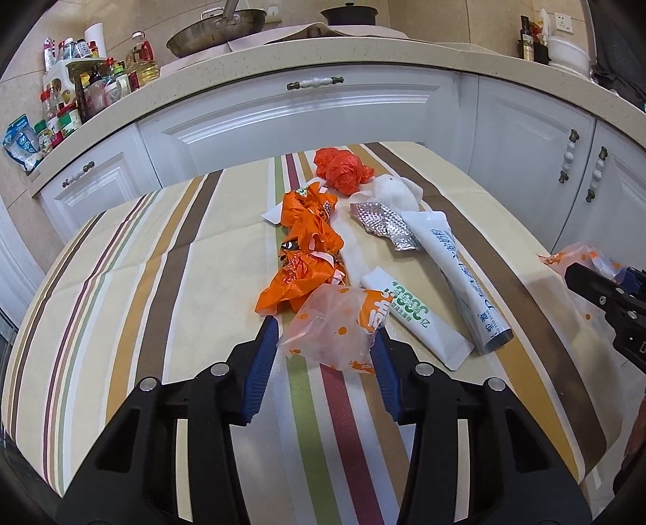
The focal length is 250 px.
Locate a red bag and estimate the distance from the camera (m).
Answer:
[343,170], 0.247 m

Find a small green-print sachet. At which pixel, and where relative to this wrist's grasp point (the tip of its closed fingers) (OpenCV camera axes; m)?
(416, 318), offset (0.057, 0.001, 0.013)

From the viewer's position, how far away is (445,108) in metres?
0.525

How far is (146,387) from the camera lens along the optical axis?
0.060 metres

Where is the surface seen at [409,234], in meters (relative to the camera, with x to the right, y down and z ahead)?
(0.069, -0.021, 0.192)

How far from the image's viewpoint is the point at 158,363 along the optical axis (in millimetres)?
144

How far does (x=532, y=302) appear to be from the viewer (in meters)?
0.142

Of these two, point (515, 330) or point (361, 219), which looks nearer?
point (515, 330)

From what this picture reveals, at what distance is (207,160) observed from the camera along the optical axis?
18.59 inches

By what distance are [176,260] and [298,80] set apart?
0.420 m

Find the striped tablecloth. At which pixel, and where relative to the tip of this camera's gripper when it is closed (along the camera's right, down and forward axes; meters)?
(161, 282), offset (-0.159, -0.013, 0.075)

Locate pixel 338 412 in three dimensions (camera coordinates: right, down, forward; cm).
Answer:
(0.8, 8.2, 11.7)

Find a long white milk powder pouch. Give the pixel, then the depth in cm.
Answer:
[456,266], 14.0 cm

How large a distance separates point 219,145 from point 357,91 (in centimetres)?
32.5

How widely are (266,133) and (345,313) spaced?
48.3cm

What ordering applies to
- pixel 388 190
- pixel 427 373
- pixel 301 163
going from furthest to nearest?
pixel 301 163, pixel 388 190, pixel 427 373

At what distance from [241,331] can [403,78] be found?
608 mm

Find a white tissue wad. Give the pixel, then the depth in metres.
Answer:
(396,192), 0.214 metres

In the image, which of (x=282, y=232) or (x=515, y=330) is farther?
(x=282, y=232)

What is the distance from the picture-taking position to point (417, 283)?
0.568 feet

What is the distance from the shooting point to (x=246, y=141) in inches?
18.53

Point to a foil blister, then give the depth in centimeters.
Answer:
[384,225], 20.8 centimeters

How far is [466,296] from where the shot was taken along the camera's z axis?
0.422 feet
